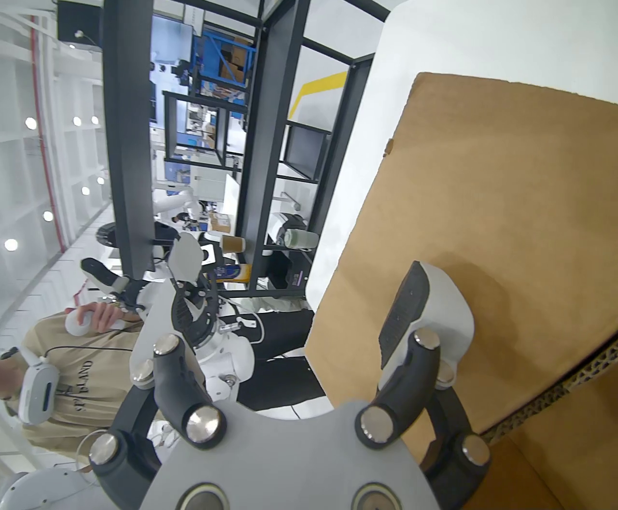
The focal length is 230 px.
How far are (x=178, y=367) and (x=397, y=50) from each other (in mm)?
494

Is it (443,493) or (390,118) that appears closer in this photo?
(443,493)

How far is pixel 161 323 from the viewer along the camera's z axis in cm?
9.5

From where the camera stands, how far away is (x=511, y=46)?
207 millimetres

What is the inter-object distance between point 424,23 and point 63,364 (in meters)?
1.15

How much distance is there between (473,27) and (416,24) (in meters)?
0.11

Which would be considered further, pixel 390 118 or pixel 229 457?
pixel 390 118

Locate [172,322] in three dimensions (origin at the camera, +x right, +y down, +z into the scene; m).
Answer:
(-0.054, 0.027, 0.095)

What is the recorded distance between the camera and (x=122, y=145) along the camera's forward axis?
0.47 m

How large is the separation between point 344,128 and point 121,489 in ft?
3.50

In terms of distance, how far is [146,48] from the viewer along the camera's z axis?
51.7 cm

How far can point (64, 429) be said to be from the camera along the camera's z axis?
0.57 m

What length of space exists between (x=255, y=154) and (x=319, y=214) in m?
0.48

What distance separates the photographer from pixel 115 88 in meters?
0.41

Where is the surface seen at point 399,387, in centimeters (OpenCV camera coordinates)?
(2.6, 3.6, 6.4)

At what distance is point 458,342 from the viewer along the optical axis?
7.4cm

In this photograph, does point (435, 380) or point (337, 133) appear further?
point (337, 133)

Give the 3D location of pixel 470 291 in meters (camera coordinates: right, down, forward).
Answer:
(0.072, 0.016, 0.099)

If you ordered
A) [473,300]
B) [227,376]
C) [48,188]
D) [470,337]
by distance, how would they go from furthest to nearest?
[48,188]
[227,376]
[473,300]
[470,337]

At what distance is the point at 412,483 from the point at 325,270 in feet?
1.61

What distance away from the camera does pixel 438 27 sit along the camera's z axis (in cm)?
28.1

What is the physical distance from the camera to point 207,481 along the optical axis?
0.05 m

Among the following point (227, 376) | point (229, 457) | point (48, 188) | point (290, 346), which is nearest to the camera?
point (229, 457)
